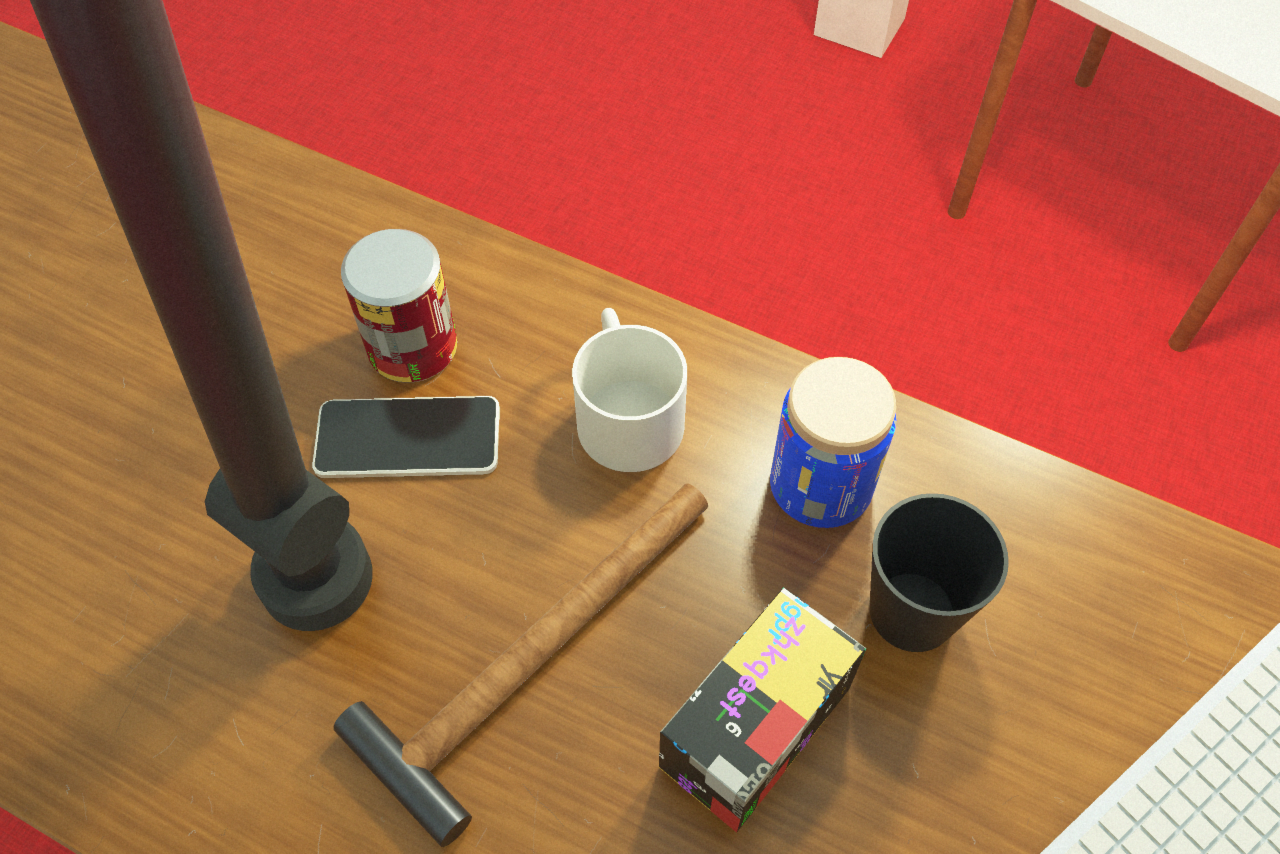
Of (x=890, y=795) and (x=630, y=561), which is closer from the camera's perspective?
(x=890, y=795)

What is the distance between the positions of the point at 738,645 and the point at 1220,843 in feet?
1.095

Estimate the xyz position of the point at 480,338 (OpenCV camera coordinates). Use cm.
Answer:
(-13.2, -7.3, 101.8)

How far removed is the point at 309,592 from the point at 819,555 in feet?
1.213

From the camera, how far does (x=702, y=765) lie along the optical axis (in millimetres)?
754

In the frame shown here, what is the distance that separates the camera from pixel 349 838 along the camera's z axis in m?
0.808

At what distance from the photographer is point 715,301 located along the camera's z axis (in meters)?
1.818

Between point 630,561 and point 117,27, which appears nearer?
point 117,27

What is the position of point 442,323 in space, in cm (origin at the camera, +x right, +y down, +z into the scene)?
(-15.4, -8.1, 95.8)

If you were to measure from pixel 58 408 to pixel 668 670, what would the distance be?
0.533 metres

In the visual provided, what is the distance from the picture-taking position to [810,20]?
7.005 ft

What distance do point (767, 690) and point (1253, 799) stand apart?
0.332 meters

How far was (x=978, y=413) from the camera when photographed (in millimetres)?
1715

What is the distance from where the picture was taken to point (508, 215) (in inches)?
75.02

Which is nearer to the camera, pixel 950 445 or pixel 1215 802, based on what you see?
pixel 1215 802

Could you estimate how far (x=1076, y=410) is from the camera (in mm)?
1717

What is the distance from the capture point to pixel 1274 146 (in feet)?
6.488
